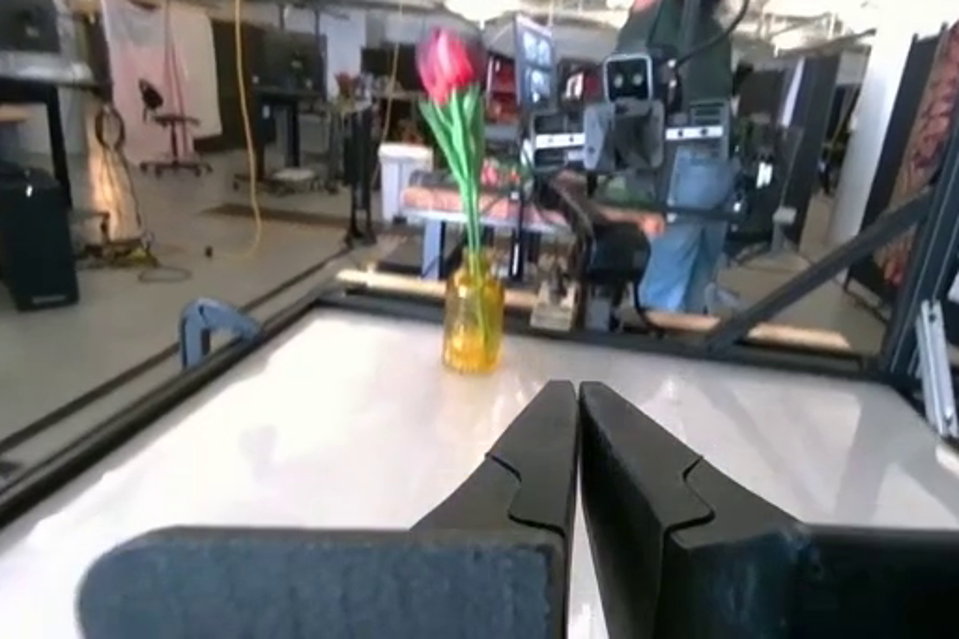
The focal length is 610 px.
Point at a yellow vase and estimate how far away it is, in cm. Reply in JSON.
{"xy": [473, 309], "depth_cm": 63.5}
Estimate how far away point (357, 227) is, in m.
4.489
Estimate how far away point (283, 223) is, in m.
4.643
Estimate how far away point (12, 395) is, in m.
2.100
